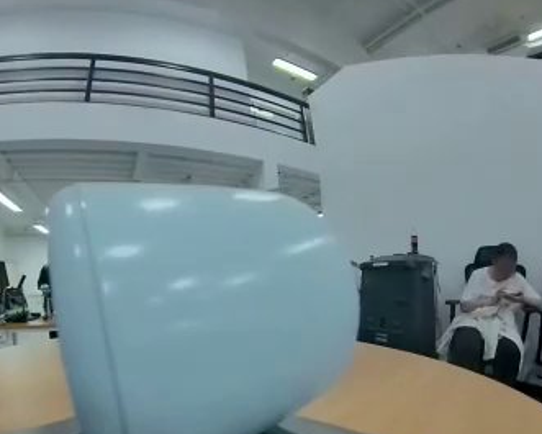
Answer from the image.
Along the viewing direction, how far away is the point at (x=397, y=115)?
Answer:
About 8.3 ft
Along the viewing direction, how far away is the point at (x=38, y=264)?
Answer:
About 14.1 ft
Along the viewing direction, how far away is the point at (x=76, y=89)?
Answer:
About 6.7 ft
Along the viewing direction, how far away is the point at (x=38, y=182)?
Answer:
About 8.6 ft
